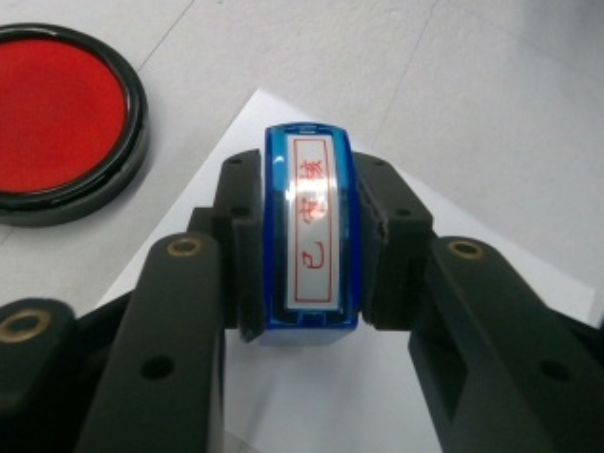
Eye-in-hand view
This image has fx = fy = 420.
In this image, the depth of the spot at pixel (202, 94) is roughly 15.2cm.
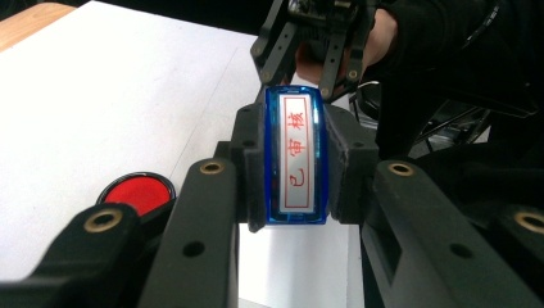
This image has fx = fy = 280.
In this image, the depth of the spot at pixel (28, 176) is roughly 26.5cm.
